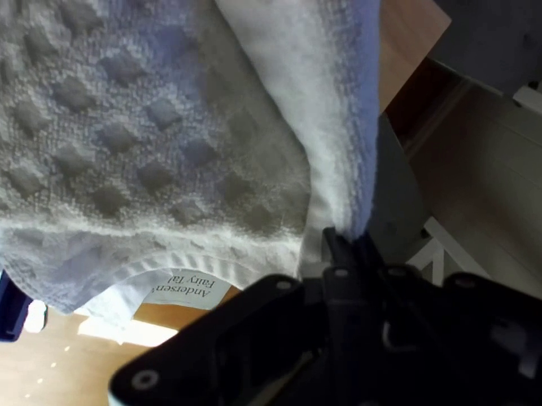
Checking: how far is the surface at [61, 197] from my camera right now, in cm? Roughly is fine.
17 cm
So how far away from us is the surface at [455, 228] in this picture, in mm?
1147 mm
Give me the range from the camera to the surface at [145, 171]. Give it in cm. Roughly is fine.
17 cm
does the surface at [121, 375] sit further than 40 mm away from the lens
yes
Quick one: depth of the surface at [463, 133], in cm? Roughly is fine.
123 cm
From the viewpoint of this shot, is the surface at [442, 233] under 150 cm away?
yes
